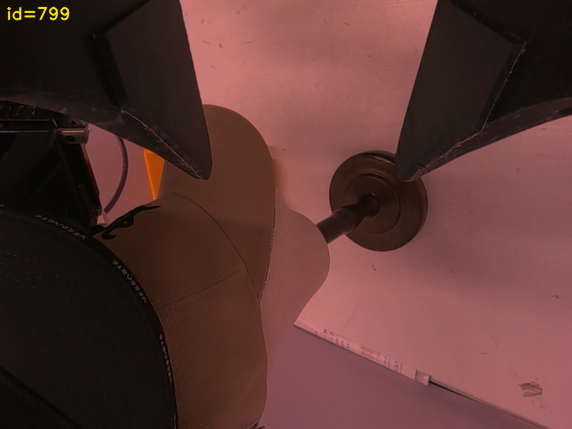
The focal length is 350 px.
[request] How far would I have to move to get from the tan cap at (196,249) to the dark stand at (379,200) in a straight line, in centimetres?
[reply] I get 34.5 centimeters.
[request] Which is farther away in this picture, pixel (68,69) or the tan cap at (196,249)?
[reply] Probably the tan cap at (196,249).
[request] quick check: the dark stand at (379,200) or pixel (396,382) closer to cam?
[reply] It looks like the dark stand at (379,200) is nearer.
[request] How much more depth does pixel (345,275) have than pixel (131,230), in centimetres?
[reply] Close to 41.2 centimeters.
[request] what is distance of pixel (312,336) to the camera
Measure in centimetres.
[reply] It's roughly 74.2 centimeters from the lens.
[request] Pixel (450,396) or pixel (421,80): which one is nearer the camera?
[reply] Going with pixel (421,80).
